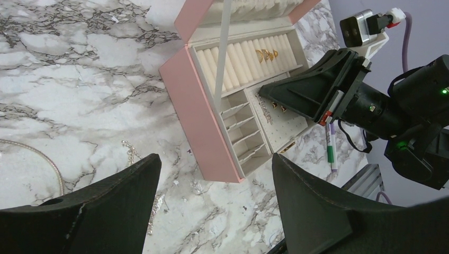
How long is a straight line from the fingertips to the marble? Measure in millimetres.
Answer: 220
